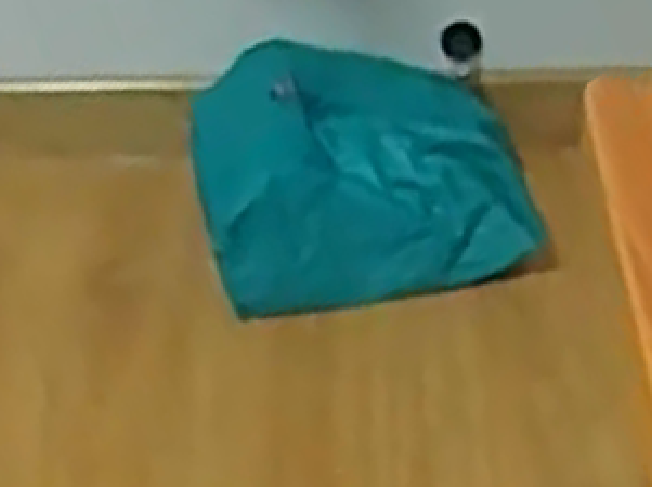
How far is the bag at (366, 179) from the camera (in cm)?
168.3
